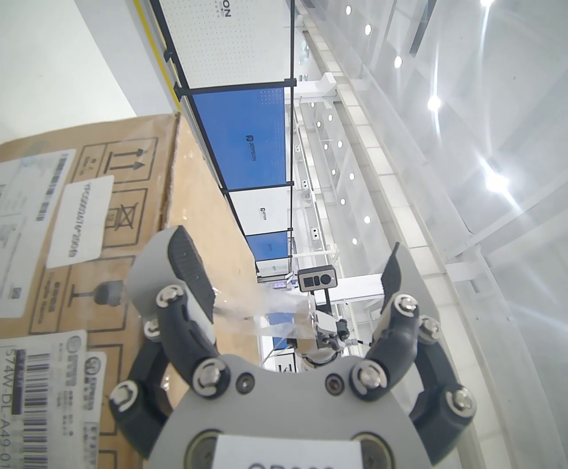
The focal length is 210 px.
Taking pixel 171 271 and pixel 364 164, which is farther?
pixel 364 164

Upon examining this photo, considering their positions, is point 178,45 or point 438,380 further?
point 178,45

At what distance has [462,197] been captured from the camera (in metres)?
3.966

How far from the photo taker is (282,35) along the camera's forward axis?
1707 mm

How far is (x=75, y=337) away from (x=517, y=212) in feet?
15.616

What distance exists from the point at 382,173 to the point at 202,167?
5.986m

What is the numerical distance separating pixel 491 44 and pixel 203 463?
5.258 meters

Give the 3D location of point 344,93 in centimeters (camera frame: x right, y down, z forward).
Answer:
(163.2, -421.5, 620.7)

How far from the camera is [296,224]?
6.717 meters

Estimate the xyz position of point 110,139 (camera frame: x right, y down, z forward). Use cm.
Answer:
(-10.8, -5.7, 12.1)

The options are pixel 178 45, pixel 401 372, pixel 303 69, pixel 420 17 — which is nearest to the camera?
pixel 401 372

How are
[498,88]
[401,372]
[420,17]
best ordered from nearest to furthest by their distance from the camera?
[401,372], [498,88], [420,17]

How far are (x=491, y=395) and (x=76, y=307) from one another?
612.7 cm

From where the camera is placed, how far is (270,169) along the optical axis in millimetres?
2948

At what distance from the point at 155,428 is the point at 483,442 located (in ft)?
20.306

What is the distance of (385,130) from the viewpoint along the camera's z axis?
5.532 meters

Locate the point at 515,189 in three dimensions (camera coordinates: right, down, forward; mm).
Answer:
(3554, -711, 3078)

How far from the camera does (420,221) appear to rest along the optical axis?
489.5 cm

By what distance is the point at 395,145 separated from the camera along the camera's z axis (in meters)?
5.318

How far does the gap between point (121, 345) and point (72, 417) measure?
0.030 meters

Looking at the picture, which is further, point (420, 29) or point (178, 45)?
point (420, 29)

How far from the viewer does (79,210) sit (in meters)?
0.103

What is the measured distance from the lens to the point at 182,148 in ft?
0.427
